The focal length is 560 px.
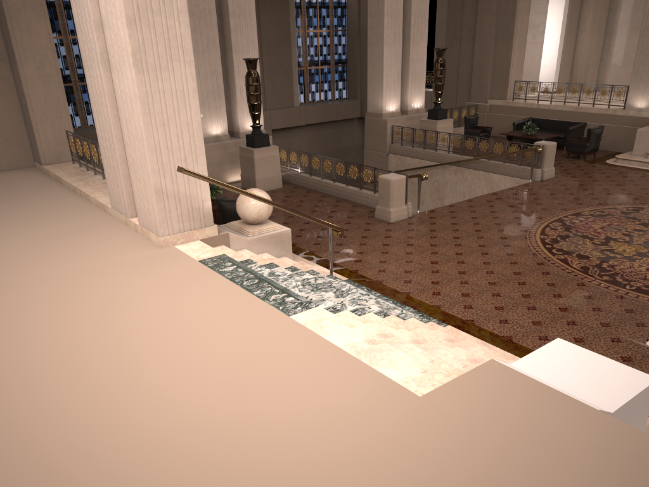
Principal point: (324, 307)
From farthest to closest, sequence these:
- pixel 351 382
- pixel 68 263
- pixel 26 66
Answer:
pixel 26 66
pixel 68 263
pixel 351 382

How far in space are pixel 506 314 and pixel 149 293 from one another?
4.22m

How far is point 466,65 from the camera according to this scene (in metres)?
19.2

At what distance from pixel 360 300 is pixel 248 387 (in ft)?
7.88

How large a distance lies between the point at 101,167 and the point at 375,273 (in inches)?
197

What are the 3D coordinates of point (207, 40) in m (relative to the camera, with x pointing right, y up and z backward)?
(-2.62, 5.99, -12.52)

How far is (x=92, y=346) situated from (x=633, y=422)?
420 centimetres

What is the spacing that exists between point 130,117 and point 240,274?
2220 mm

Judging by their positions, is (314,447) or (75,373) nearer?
(314,447)

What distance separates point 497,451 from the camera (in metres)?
3.24

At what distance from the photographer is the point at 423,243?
9.35 meters

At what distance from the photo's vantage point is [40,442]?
343 cm

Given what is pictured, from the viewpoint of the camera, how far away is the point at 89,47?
6653 mm

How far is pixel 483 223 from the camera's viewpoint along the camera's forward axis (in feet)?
33.5

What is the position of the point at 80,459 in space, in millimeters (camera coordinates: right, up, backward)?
(-1431, -891, -3278)

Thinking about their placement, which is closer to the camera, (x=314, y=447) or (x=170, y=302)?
(x=314, y=447)

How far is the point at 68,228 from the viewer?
741cm

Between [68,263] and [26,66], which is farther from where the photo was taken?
[26,66]

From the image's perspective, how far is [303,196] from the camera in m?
12.4

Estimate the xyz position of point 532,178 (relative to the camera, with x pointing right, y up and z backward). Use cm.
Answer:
(484, 301, -1303)

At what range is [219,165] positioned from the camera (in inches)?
527

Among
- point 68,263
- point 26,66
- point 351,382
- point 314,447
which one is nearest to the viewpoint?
point 314,447

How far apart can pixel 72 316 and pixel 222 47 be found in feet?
34.0
